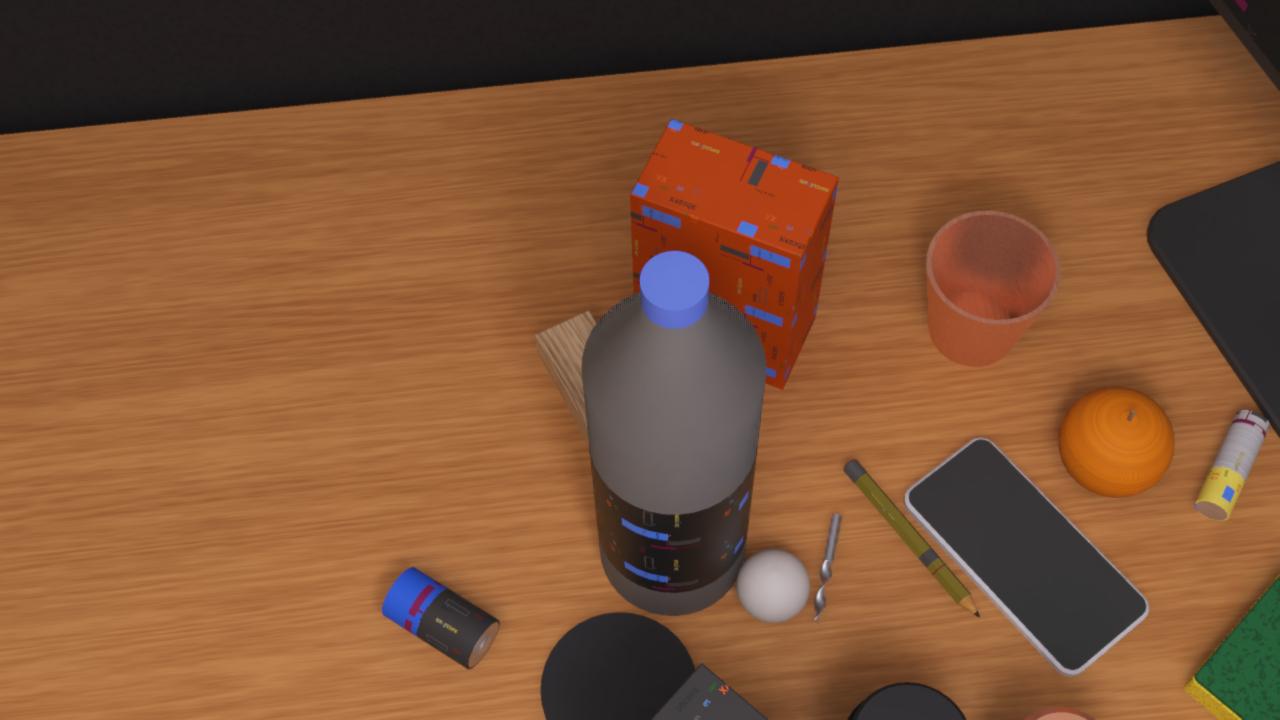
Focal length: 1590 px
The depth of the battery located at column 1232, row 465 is 0.955 m.
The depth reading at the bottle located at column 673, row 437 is 0.729 m.
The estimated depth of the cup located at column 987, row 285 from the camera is 1.027 m.
